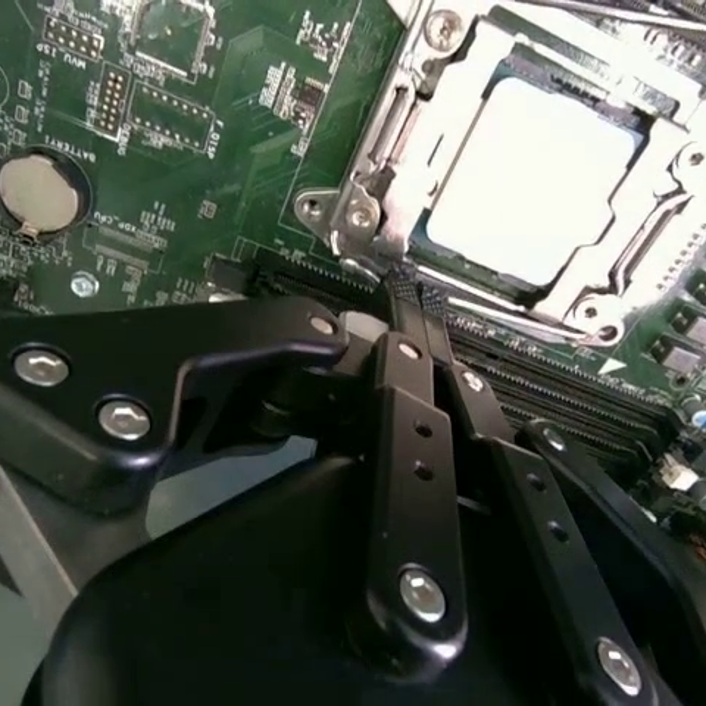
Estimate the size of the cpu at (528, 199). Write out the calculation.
Actual span ≈ 4.4 cm
Edge pixels: (493, 269), (579, 101)
Span in the image = √((579 - 493)² + (269 - 101)²) = 189 px
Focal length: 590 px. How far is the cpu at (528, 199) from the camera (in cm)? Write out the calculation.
Distance = focal length × actual span / span in the image = 590 × 4.4 / 189 = 13.7 cm
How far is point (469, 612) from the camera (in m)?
0.07
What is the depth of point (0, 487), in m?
0.07
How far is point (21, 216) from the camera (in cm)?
15.0
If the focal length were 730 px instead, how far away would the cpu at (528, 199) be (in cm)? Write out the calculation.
Distance = focal length × actual span / span in the image = 730 × 4.4 / 189 = 17.0 cm
